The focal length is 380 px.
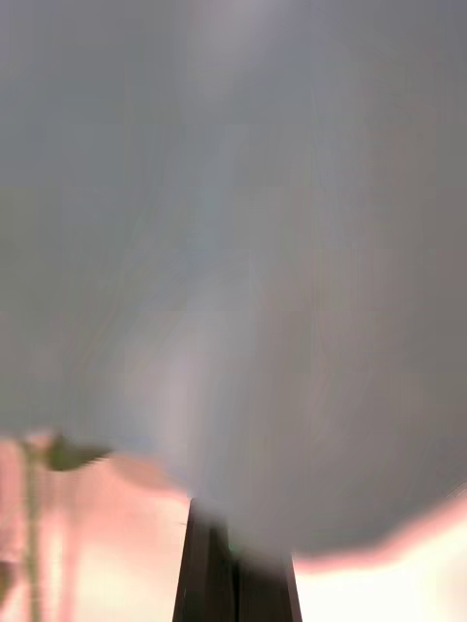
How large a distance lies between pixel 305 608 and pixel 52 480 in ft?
0.551

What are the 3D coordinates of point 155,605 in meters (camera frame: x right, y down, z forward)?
(-0.039, 0.156, 0.201)

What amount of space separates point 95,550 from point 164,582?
0.049 meters

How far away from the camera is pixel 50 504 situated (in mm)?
242

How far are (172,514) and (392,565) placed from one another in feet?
0.358

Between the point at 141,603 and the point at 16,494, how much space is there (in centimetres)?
11.5

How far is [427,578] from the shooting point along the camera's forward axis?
0.500 ft

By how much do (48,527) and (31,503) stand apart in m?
0.020

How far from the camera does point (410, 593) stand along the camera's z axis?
6.07 inches

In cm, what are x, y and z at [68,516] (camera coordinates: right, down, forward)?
(-9.9, 12.7, 23.5)

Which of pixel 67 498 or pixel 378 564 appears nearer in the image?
pixel 378 564

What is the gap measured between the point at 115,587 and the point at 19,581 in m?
0.078

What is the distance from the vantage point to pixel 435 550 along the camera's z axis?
153 millimetres

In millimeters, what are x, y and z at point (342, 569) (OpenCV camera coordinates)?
(50, 113, 166)

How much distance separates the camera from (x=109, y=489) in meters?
0.225

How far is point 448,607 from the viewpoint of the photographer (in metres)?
0.148

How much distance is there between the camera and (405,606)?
0.506 feet

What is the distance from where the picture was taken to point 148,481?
0.705ft

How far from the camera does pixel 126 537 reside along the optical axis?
0.704 feet
